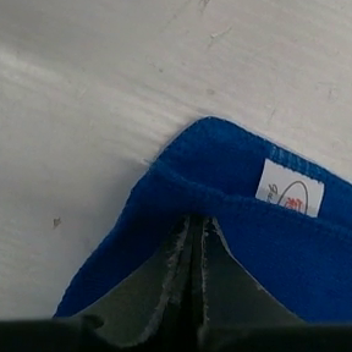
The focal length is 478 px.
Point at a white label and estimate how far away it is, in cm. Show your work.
Position in the image: (291, 191)
Edge pixels: (285, 206), (296, 172)
Size in the image = sqrt((296 - 285)**2 + (206 - 172)**2) = 36 px
Actual size ~ 1.3 cm
Distance = focal length * actual size / size in the image = 478 * 1.3 / 36 = 17.3 cm
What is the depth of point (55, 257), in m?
0.15
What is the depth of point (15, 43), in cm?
14.4
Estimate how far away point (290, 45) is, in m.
0.17
